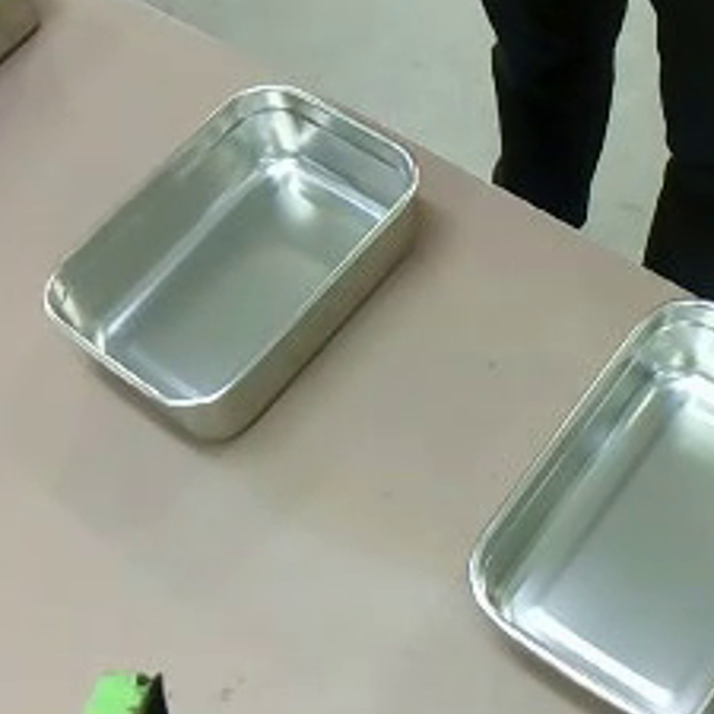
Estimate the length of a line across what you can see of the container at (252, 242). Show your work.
Actual size ≈ 18.4 cm
Edges: (123, 382), (356, 122)
Apparent size = √((356 - 123)² + (382 - 122)²) = 349 px
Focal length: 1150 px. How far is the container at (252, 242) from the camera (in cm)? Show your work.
Depth = focal length × actual size / apparent size = 1150 × 18.4 / 349 = 60.6 cm
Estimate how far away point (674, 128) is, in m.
1.13
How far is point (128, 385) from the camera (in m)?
0.58
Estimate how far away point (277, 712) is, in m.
0.49
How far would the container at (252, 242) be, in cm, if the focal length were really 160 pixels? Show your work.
Depth = focal length × actual size / apparent size = 160 × 18.4 / 349 = 8.4 cm
